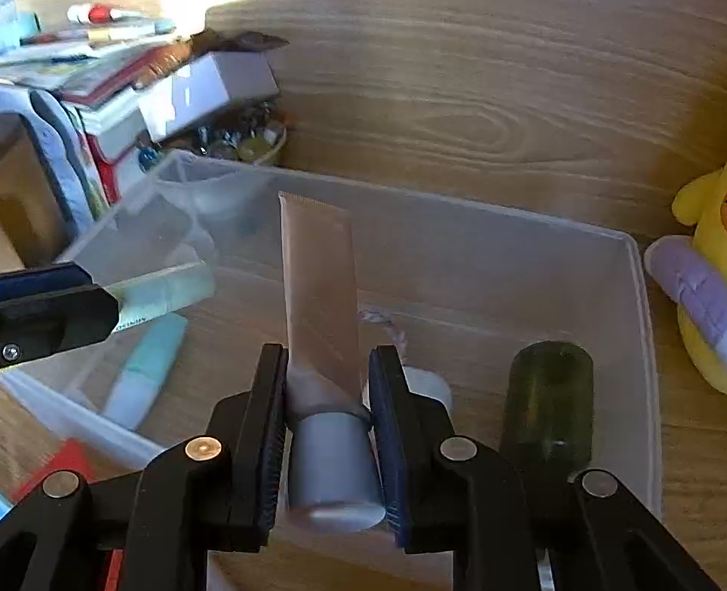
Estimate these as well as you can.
Pick the farther one: pixel <277, 298> or pixel <158, 169>.

pixel <277, 298>

Report the depth value at pixel <20, 482>. Report lengths in mm. No need to be exact.

around 181 mm

What's the camera's distance to pixel <465, 293> in mm? No need to be exact.

around 250 mm

Estimate the real-world distance between pixel <465, 293> and pixel <277, 338>. Report lengths in mm. No need to be exact.

around 105 mm

Pixel <548, 519> is how far from the camera in mm? No need to be exact.

around 69 mm

Tell me the distance between the camera and pixel <510, 14>. Report lengths in mm. No need to be exact.

around 234 mm

What is the depth value of pixel <277, 338> in mm? No need to be exact.

around 253 mm

Say how far pixel <158, 169> is from pixel <277, 298>. Report lengths in mm. No need to be exact.

around 102 mm

